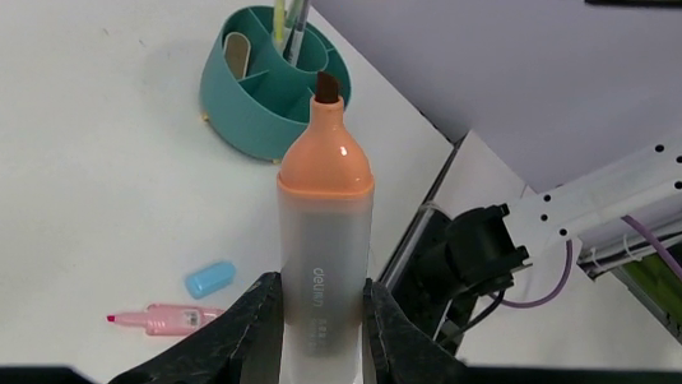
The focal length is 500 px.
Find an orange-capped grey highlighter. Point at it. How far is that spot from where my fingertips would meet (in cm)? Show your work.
Where the fingertips would meet: pixel (322, 290), depth ≈ 14.9 cm
Orange-capped grey highlighter: pixel (324, 177), depth ≈ 11.4 cm
Ahead = object depth - fingertip depth = 11.4 - 14.9 = -3.5 cm
Right of the fingertips ≈ 0.2 cm
Down from the fingertips ≈ -2.9 cm
Straight-line distance = √(ahead² + right² + down²) = √((-3.5)² + 0.2² + (-2.9)²) = 4.5 cm
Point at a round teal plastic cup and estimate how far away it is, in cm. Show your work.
Position in the image: (259, 111)
Opposite edges: (210, 124), (320, 33)
Size in pixels = √((320 - 210)² + (124 - 33)²) = 143 px
Physical size ≈ 14.7 cm
Distance from the camera = focal length × physical size / size in pixels = 500 × 14.7 / 143 = 51.4 cm
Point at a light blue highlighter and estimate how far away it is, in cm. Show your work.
Position in the image: (213, 277)
Opposite edges: (188, 289), (234, 267)
Size in pixels = √((234 - 188)² + (289 - 267)²) = 51 px
Physical size ≈ 4.7 cm
Distance from the camera = focal length × physical size / size in pixels = 500 × 4.7 / 51 = 46.1 cm
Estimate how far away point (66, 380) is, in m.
0.038
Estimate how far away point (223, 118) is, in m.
0.506
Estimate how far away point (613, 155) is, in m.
0.716
